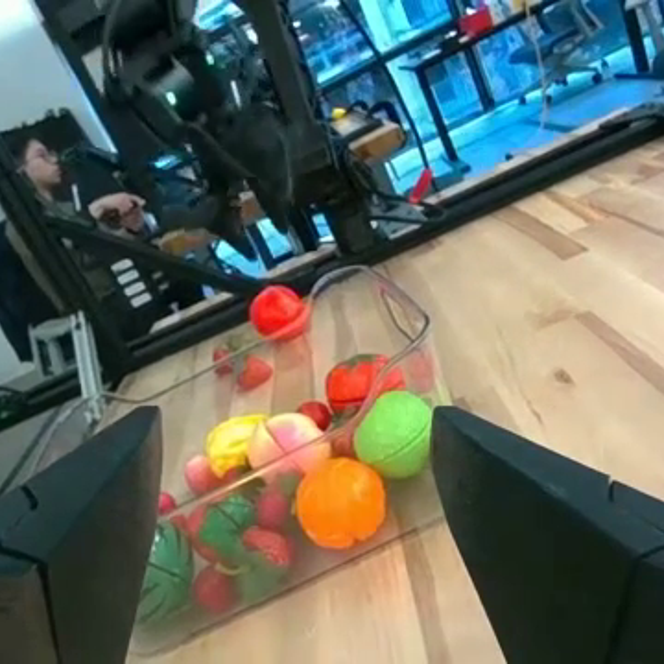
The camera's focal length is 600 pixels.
State whether the yellow pepper at [227, 441] appears left or right of the gripper.
Left
Is 14 centimeters more than the distance from the fingertips to the produce-filled tupperware at [305, 506]? (Y/N)
N
Estimate the distance between the camera and the yellow pepper at [227, 441]. (in centimeters) Round it.
38 centimeters
